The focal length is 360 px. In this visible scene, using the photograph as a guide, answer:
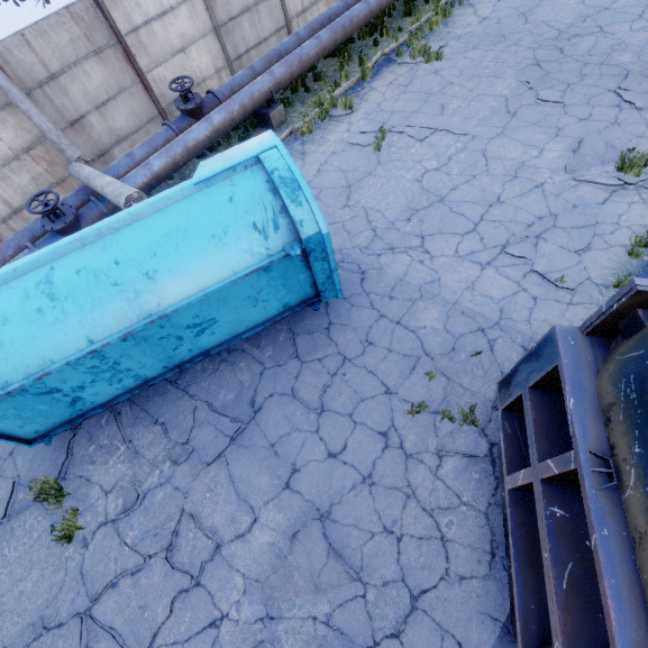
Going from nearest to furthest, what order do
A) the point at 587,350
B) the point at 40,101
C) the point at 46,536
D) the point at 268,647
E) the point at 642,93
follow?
the point at 587,350 < the point at 268,647 < the point at 46,536 < the point at 642,93 < the point at 40,101

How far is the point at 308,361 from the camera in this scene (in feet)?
20.2

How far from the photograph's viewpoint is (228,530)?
495cm

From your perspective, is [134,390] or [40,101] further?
[40,101]

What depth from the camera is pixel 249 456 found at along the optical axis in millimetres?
5442

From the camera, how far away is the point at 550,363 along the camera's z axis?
3.22 m

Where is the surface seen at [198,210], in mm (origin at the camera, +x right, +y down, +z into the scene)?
(-1642, -1482, 4648)

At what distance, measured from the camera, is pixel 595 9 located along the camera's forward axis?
10439 mm

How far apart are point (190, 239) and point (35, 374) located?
8.59 feet

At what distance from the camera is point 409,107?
383 inches

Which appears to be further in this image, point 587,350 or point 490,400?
point 490,400

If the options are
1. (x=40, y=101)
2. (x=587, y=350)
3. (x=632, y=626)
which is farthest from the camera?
(x=40, y=101)

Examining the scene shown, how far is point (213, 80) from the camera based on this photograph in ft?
37.6

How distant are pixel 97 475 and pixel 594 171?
10642 millimetres

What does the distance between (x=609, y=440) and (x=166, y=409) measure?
19.6 feet

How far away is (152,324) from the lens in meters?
4.81

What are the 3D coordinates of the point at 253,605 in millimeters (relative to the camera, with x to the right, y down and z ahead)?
(-877, 3484, 4474)

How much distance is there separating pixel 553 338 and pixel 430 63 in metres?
11.0

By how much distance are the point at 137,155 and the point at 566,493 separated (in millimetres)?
10564

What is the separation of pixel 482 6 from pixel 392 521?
52.1 feet

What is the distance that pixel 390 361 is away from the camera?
19.2 feet

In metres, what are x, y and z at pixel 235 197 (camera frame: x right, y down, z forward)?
(-1.16, -1.67, 4.67)

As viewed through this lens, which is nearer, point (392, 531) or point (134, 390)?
point (392, 531)
